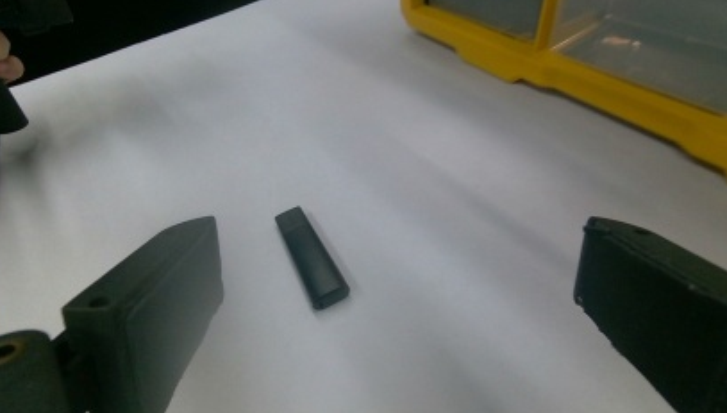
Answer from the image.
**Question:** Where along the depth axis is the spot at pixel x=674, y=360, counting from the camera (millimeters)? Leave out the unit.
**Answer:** 70

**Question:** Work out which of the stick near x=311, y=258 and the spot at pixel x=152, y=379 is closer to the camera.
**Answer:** spot at pixel x=152, y=379

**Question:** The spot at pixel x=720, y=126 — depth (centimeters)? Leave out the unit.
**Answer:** 18.9

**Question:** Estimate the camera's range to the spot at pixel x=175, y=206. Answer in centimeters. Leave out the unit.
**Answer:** 24.0

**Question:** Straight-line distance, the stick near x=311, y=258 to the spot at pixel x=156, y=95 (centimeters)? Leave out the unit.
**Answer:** 24.7

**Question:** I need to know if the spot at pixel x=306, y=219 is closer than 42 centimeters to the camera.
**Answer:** Yes

